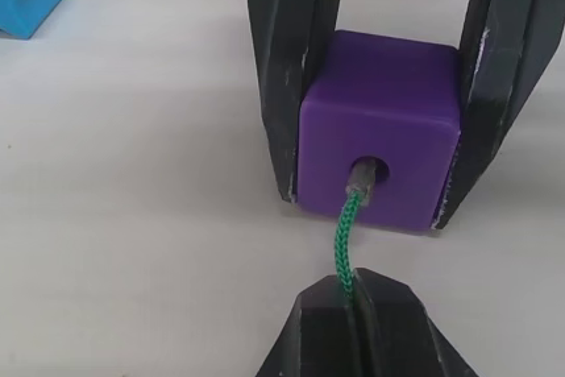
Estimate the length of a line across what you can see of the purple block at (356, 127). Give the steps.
True size ≈ 2.9 cm
Edges: (300, 119), (457, 142)
Size in the image = √((457 − 300)² + (142 − 119)²) = 159 px
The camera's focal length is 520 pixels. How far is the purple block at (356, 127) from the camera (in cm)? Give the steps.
Distance = focal length × true size / size in the image = 520 × 2.9 / 159 = 9.5 cm
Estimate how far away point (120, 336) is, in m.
0.099
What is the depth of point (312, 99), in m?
0.096
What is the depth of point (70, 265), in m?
0.110
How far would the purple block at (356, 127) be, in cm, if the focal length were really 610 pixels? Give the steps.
Distance = focal length × true size / size in the image = 610 × 2.9 / 159 = 11.1 cm
